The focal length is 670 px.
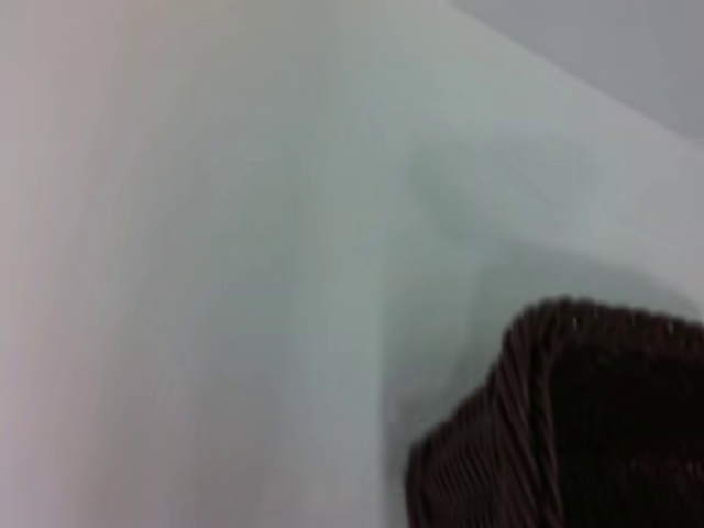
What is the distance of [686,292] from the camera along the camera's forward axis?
437 mm

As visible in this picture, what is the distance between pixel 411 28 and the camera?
0.387 meters

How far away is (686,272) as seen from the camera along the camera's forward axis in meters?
0.440

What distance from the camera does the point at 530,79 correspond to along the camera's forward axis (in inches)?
16.39

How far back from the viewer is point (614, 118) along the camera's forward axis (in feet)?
1.452

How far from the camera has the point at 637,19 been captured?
0.387 metres

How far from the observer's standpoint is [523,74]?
41.4cm

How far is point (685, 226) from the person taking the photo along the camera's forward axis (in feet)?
1.470
